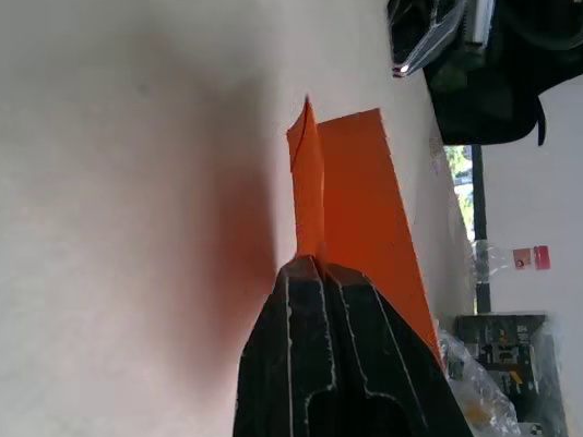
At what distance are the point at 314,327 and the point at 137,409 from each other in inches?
3.07

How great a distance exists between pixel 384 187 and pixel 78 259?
0.343ft

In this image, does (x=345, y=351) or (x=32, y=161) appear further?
(x=32, y=161)

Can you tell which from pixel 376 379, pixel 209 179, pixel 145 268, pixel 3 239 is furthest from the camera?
pixel 209 179

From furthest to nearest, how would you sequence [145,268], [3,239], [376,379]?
[145,268], [3,239], [376,379]

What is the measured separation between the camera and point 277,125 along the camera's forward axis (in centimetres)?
22.0

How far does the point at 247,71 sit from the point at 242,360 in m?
0.165

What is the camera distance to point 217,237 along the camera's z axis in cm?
16.2

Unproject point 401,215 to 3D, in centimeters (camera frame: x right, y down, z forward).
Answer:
(3.9, -0.1, 15.1)

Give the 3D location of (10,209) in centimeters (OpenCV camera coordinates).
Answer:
(-6.5, -0.2, 9.8)

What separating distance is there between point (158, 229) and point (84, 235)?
0.086 feet

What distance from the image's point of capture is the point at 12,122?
101 millimetres

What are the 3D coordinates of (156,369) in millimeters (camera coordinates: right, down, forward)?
(-40, 45, 125)

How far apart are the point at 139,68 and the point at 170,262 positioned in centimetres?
6.5

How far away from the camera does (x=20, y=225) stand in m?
0.099

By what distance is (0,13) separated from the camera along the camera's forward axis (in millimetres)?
102

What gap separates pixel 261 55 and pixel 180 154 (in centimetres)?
9.2

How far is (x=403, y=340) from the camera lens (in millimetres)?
66

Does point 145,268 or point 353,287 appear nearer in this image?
point 353,287

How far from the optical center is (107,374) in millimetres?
111

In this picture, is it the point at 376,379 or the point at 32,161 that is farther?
the point at 32,161

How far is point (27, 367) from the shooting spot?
9.5cm

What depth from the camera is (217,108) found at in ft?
0.580
